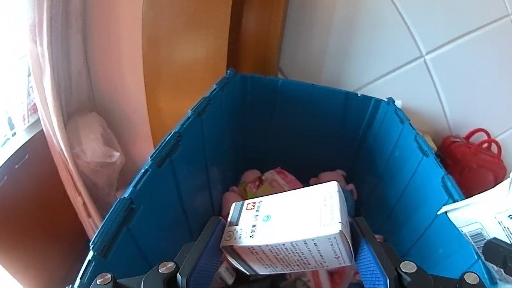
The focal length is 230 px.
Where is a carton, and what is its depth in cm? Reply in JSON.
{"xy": [289, 226], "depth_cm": 9.9}
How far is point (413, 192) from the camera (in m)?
0.352
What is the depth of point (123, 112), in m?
0.910
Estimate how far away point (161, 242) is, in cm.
21.8
